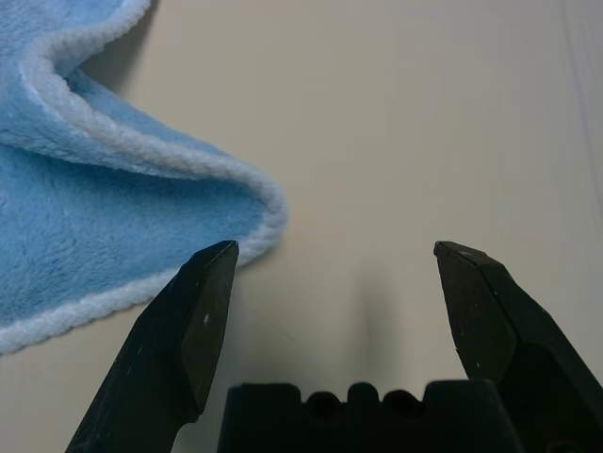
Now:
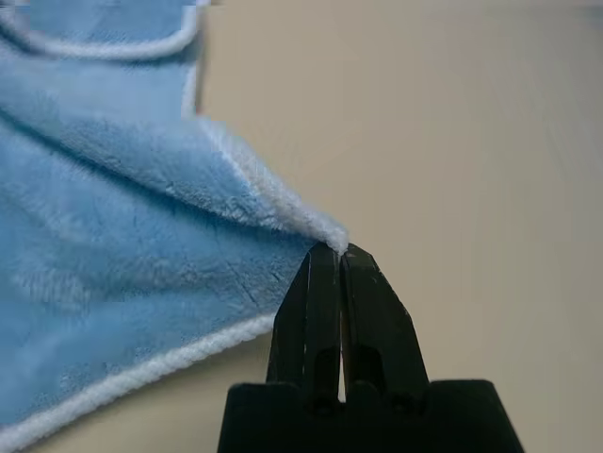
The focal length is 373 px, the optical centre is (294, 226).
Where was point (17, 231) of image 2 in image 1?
out of view
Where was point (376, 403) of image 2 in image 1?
on the gripper
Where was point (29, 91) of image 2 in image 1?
out of view
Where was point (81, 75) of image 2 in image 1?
out of view
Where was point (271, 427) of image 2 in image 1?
on the gripper
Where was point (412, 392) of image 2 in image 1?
on the gripper
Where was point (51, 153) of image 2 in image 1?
out of view
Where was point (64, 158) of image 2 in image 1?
out of view
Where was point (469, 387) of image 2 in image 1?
on the gripper
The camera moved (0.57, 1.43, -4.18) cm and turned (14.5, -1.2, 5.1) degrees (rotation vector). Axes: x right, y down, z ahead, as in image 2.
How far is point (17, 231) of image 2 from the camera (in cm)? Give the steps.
Match in image 1: out of view, so can't triangulate
Depth by eye ≈ 16.1 cm
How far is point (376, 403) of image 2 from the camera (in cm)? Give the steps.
Match in image 1: it moves with the camera, so can't triangulate
Depth by eye ≈ 6.5 cm
